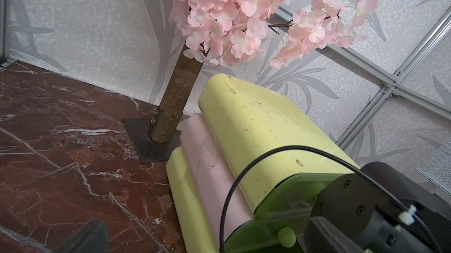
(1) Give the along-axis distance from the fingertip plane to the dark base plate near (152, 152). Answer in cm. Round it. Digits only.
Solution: 31
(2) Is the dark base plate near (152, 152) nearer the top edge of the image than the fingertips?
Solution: yes
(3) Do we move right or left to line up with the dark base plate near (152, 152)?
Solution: left
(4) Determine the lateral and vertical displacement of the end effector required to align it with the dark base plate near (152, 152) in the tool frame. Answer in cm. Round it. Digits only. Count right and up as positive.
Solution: (-12, -20)
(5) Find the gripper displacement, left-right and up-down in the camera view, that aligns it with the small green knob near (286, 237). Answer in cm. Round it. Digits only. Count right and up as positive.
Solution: (11, -18)
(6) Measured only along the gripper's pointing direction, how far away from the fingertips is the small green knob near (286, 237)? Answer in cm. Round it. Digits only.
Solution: 12
